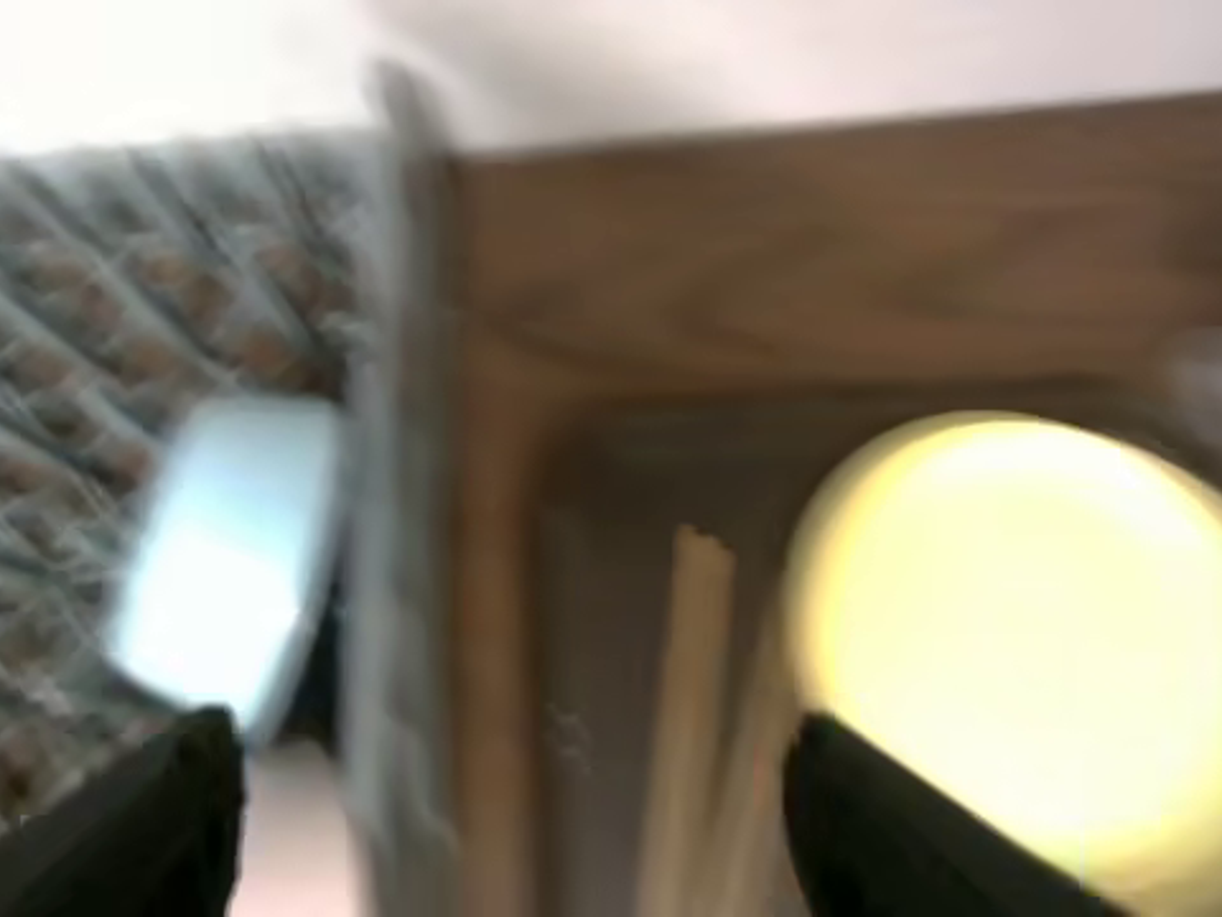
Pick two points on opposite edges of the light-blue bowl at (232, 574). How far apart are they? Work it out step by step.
Actual size ≈ 10.7 cm
Edges: (182, 704), (292, 397)
Size in the image = √((292 − 182)² + (704 − 397)²) = 326 px
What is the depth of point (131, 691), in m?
0.341
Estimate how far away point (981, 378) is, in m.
0.362
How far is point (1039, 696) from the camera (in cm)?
31.8
